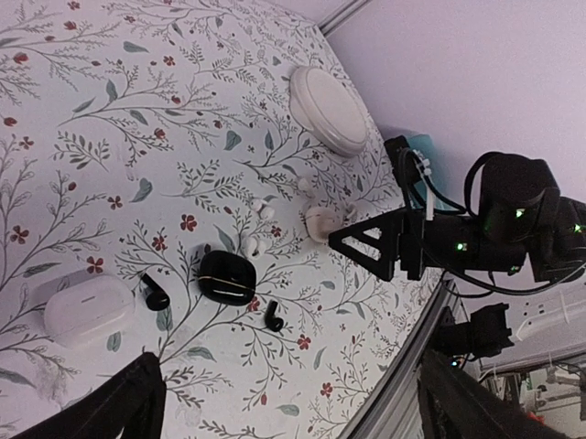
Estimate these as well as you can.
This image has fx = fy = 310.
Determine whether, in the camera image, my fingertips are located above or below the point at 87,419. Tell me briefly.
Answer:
In the camera image, the fingertips are above the point at 87,419.
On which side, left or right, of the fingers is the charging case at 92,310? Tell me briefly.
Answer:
Confirmed: left.
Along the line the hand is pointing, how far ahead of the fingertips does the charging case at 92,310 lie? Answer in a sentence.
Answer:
It's 6.0 centimeters.
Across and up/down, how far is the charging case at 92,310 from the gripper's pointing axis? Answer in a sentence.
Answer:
You'd move 12.6 centimeters left and 3.8 centimeters down.
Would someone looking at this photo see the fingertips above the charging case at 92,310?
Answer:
No.
